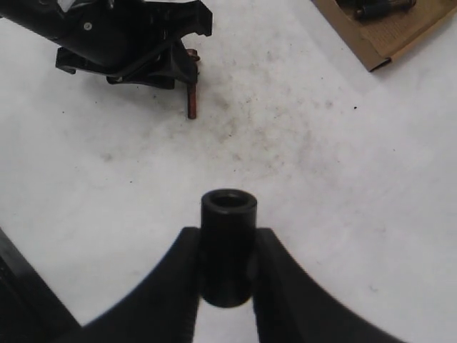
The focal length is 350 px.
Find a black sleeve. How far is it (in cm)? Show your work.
Location: (227, 214)
Endpoints: (227, 307), (228, 189)
Span in the image = √((228 - 227)² + (307 - 189)²) = 118 px
True span ≈ 3.7 cm
Depth = focal length · true span / span in the image = 350 · 3.7 / 118 = 11.0 cm
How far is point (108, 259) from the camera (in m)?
0.358
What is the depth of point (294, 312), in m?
0.070
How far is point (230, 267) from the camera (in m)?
0.107
